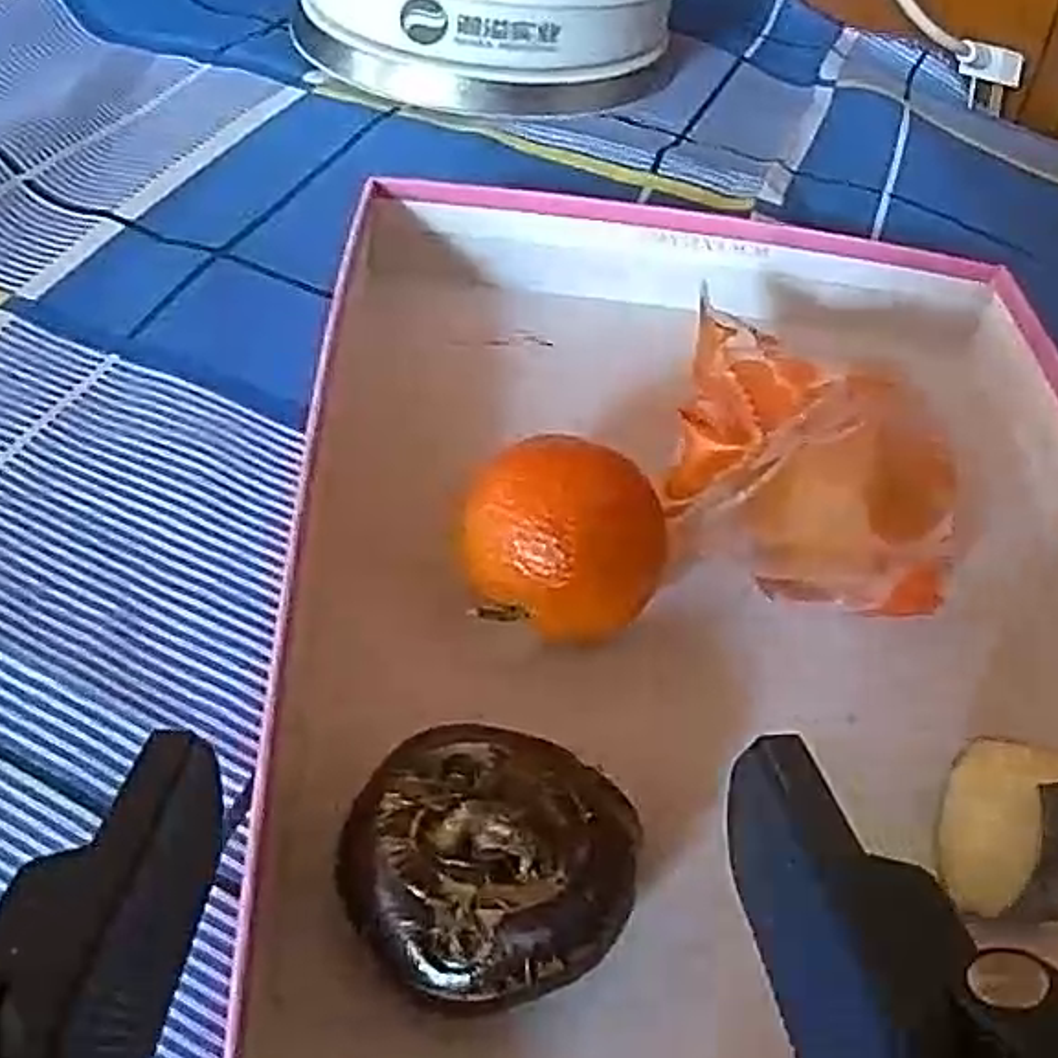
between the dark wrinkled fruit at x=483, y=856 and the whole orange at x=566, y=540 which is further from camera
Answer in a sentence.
Of the two, the dark wrinkled fruit at x=483, y=856 and the whole orange at x=566, y=540, the farther is the whole orange.
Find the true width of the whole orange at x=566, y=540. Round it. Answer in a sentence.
To grasp the whole orange at x=566, y=540, the gripper must open about 4 cm.
